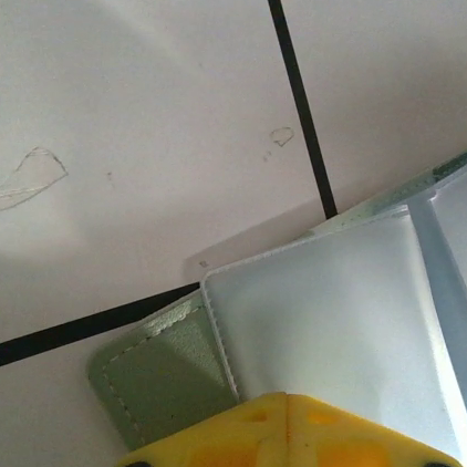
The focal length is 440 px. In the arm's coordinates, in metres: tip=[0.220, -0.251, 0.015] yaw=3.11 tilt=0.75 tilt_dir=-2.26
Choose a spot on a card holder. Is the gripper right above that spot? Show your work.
Card holder: pixel (366, 311)
Spot straight below the gripper: (266, 410)
Offset right in the picture ≈ 0.022 m
Offset up in the picture ≈ 0.023 m
Picture right, in the arm's axes = (cos(yaw), sin(yaw)) = (cos(3.11), sin(3.11)) = (-1.000, 0.032)
Picture up, in the arm's axes = (-sin(yaw), cos(yaw)) = (-0.032, -1.000)
Move = offset right * picture right + offset up * picture up = 0.022 * (-1.000, 0.032) + 0.023 * (-0.032, -1.000) = (-0.023, -0.022) m
New position = tip + move = (0.220, -0.251) + (-0.023, -0.022) = (0.197, -0.273) m
Length of the move = sqrt((-0.023)^2 + (-0.022)^2) = 0.032 m
Lined up (within 0.02 m)? 0.032 >= 0.02, so no
